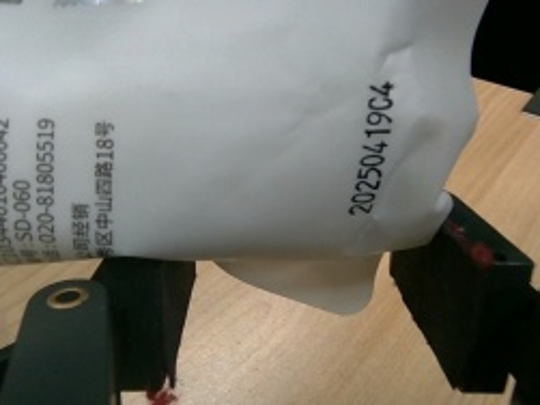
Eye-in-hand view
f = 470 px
camera range to the spot at pixel <147, 311> - 6 cm
the pouch at <171, 95> distance from lens - 5 cm
the spot at pixel <523, 298> camera distance - 7 cm
the spot at pixel <153, 93> depth estimate - 5 cm
camera-to-spot at pixel <353, 100> distance - 6 cm
estimated depth of the spot at pixel <9, 18> - 5 cm
distance from the pouch at <171, 95> to the spot at pixel <9, 18> - 2 cm
